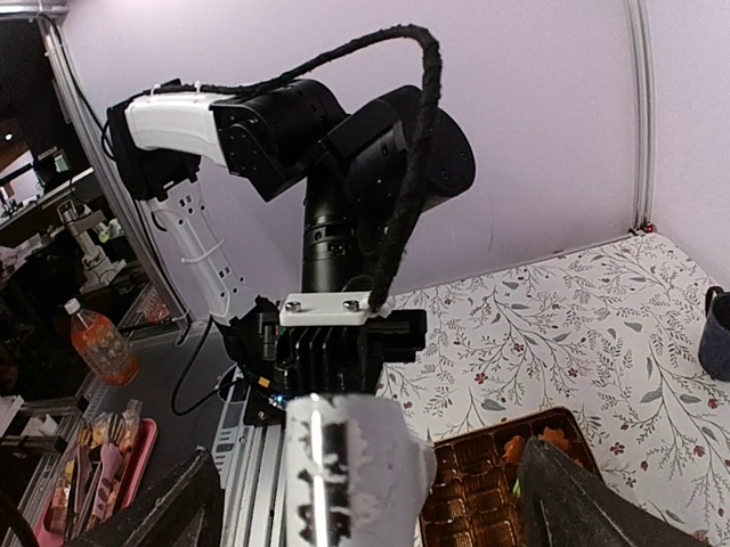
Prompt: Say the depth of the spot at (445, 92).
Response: approx. 581 mm

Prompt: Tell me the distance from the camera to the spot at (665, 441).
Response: approx. 322 mm

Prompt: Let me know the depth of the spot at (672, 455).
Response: approx. 305 mm

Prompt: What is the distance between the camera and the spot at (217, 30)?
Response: approx. 509 mm

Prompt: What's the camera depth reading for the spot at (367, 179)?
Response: approx. 212 mm

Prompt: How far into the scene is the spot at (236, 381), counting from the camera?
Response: approx. 615 mm

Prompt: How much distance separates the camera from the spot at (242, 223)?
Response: approx. 705 mm

